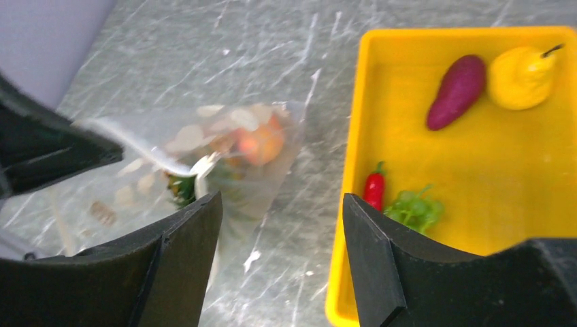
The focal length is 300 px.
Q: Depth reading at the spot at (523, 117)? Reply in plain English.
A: The distance between the camera and the spot at (523, 117) comes out to 37.8 cm.
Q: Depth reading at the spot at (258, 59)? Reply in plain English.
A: The distance between the camera and the spot at (258, 59) comes out to 50.7 cm.
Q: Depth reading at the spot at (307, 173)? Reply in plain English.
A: The distance between the camera and the spot at (307, 173) comes out to 42.8 cm.
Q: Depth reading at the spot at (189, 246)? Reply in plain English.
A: The distance between the camera and the spot at (189, 246) comes out to 10.4 cm.
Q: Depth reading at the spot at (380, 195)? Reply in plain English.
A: The distance between the camera and the spot at (380, 195) comes out to 36.6 cm.
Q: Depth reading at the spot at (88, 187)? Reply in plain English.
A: The distance between the camera and the spot at (88, 187) comes out to 51.6 cm.
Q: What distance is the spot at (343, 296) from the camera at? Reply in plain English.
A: The picture puts the spot at (343, 296) at a depth of 32.8 cm.
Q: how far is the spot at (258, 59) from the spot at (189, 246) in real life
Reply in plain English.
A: The spot at (189, 246) and the spot at (258, 59) are 45.4 cm apart.
